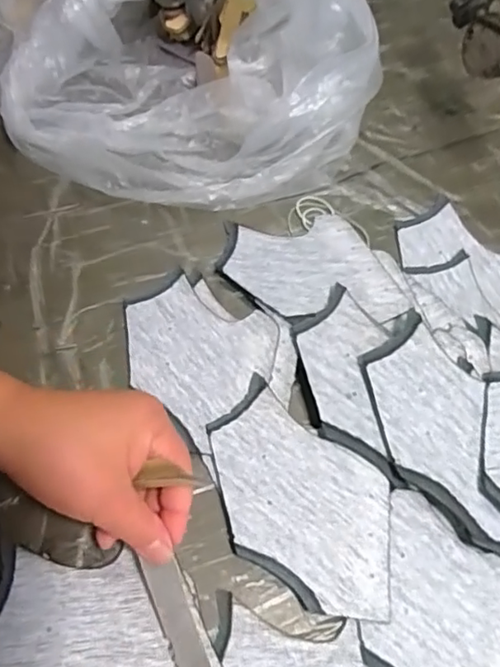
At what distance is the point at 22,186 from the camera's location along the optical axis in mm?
468

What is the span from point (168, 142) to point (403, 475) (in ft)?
1.052

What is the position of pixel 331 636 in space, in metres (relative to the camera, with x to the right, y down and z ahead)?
(0.043, 0.164, 0.343)

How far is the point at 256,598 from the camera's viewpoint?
0.348m

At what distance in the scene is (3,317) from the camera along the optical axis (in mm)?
414

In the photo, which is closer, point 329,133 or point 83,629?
point 83,629

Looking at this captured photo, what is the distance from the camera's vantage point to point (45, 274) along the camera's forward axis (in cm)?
43.4

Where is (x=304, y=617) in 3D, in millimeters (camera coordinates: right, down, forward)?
(29, 156, 347)

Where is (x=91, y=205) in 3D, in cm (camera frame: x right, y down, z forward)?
(-13.0, -10.6, 46.4)

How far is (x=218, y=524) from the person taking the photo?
45.9cm

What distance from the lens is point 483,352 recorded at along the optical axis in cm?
40.9

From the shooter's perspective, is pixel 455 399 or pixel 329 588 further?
pixel 455 399

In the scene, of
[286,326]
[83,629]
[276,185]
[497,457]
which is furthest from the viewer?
[276,185]

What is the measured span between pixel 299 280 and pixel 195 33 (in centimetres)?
28.6

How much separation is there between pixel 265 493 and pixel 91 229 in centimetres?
24.1

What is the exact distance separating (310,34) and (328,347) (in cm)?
26.4

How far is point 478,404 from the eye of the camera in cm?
38.9

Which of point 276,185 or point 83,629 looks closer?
point 83,629

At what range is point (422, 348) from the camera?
0.399m

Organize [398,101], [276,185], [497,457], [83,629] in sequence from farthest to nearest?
[398,101] > [276,185] > [497,457] > [83,629]

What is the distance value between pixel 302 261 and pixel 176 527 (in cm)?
21.9

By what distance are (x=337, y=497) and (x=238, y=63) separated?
357mm

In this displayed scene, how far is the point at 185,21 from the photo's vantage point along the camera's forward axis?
0.540 metres
